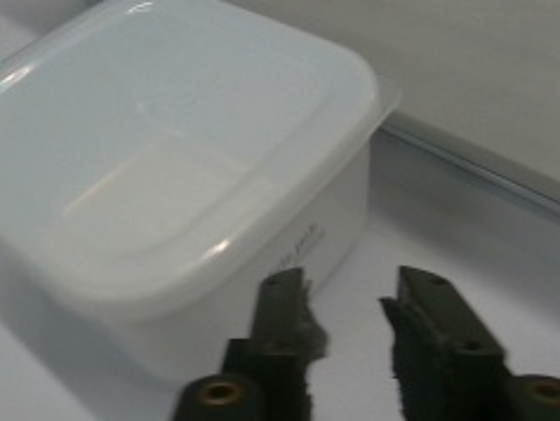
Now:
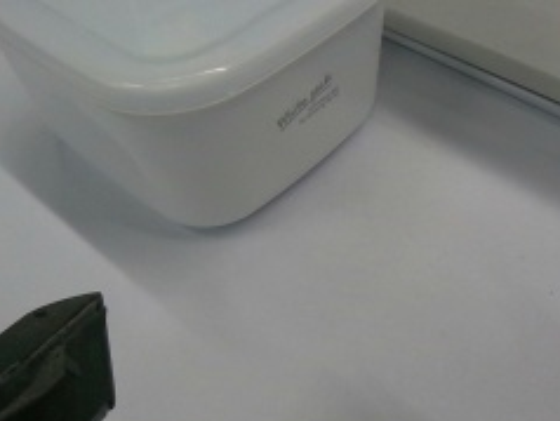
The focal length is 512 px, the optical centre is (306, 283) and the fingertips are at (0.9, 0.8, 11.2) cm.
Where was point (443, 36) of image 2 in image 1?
[439, 133]
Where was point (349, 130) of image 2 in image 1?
[341, 255]
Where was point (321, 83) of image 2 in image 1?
[306, 234]
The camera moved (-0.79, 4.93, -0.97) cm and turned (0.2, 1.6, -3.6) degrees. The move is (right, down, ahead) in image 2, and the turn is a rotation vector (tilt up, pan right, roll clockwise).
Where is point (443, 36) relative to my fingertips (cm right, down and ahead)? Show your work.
Same point in image 1: (439, 133)
Lens distortion: small
Without the rotation = (439, 133) rotated by (-0.2, -1.6, 3.6) degrees = (433, 144)
Disparity in y = 144 - 36 = 108 px
Pixels from centre = 144 - 283 = -139 px
Depth = (focal length * move down - pixels from centre * move ahead) / disparity = (512 * 4.93 - (-139) * (-0.97)) / 108 = (2524.16 - 134.83) / 108 = 2389.33 / 108 = 22.1 cm
Right of the camera = (x - centre x) * depth / focal length = (443 - 306) * 22.1 / 512 = 5.9 cm
Down from the camera = (y - centre y) * depth / focal length = (36 - 283) * 22.1 / 512 = -10.7 cm
From the fingertips = (right, down, depth) - fingertips = (5.9, -10.7, 22.1) - (0.9, 0.8, 11.2) = (5.0, -11.5, 10.9) cm
Between the fingers? no
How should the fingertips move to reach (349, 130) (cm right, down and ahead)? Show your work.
Same point in image 1: (341, 255)
Lens distortion: small
Without the rotation = (341, 255) rotated by (-0.2, -1.6, 3.6) degrees = (328, 259)
Disparity in y = 259 - 130 = 129 px
Pixels from centre = 259 - 283 = -24 px
Depth = (focal length * move down - pixels from centre * move ahead) / disparity = (512 * 4.93 - (-24) * (-0.97)) / 129 = (2524.16 - 23.28) / 129 = 2500.88 / 129 = 19.4 cm
Right of the camera = (x - centre x) * depth / focal length = (349 - 306) * 19.4 / 512 = 1.6 cm
Down from the camera = (y - centre y) * depth / focal length = (130 - 283) * 19.4 / 512 = -5.8 cm
From the fingertips = (right, down, depth) - fingertips = (1.6, -5.8, 19.4) - (0.9, 0.8, 11.2) = (0.7, -6.6, 8.2) cm
Between the fingers? no
